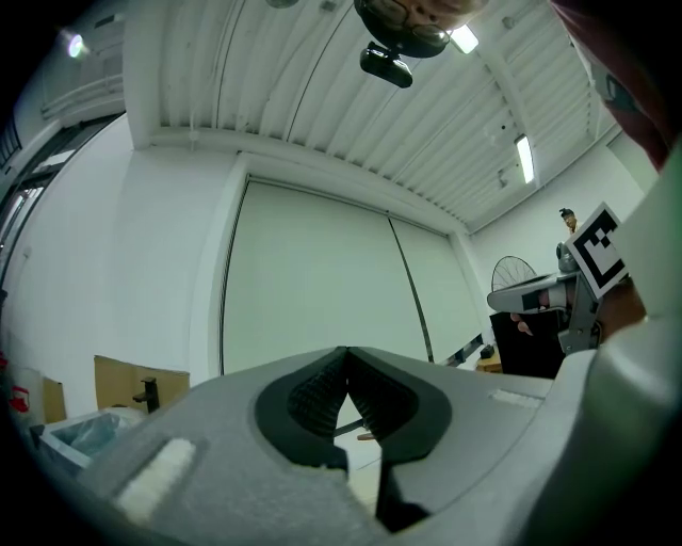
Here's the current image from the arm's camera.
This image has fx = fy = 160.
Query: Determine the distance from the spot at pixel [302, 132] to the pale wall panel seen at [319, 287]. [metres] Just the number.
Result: 1.48
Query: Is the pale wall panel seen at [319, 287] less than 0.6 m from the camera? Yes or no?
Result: no
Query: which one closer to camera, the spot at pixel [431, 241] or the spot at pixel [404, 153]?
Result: spot at pixel [404, 153]
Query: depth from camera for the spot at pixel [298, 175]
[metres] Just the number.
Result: 1.40
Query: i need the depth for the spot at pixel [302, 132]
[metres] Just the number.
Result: 1.26
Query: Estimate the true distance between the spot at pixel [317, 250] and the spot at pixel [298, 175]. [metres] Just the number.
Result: 0.79
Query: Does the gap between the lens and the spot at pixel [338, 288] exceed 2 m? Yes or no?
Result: no
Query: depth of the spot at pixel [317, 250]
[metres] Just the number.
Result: 1.28
